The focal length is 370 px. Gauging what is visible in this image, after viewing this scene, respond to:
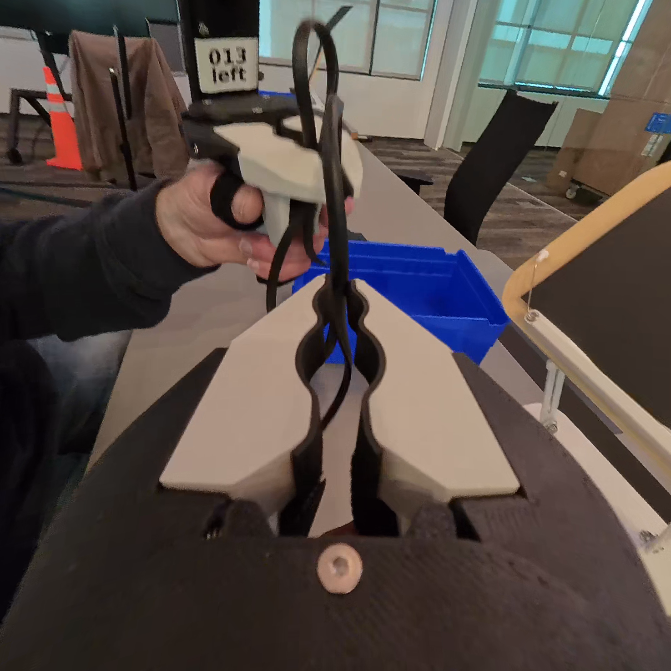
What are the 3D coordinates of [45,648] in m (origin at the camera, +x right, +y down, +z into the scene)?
(-0.035, 0.038, 0.047)

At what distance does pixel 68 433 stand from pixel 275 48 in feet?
17.060

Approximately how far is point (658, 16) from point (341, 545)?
4.466 metres

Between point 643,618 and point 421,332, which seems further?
point 421,332

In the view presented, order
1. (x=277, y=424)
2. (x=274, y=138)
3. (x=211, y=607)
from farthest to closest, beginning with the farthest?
(x=274, y=138) > (x=277, y=424) > (x=211, y=607)

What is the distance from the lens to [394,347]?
0.317 feet

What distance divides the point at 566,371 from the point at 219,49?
365mm

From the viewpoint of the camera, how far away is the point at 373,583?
5.0 cm

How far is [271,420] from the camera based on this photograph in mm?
77

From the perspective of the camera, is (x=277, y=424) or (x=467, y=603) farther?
(x=277, y=424)

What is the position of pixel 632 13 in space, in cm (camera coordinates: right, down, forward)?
(375.7, -408.9, 439.4)

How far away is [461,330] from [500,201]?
3.516m

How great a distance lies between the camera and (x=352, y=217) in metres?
1.004

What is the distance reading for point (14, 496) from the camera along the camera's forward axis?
357mm

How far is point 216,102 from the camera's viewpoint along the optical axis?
228 mm

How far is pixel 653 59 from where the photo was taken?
277.1 cm

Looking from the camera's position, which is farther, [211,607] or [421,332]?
[421,332]

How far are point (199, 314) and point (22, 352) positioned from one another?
22.6 centimetres

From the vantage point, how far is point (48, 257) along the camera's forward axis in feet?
1.035

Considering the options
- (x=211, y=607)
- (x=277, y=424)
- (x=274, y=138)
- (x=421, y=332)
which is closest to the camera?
(x=211, y=607)

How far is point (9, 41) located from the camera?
361.4 cm

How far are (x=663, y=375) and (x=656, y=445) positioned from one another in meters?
0.057

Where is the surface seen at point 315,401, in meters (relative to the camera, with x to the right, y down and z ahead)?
(-0.004, 0.014, 0.081)
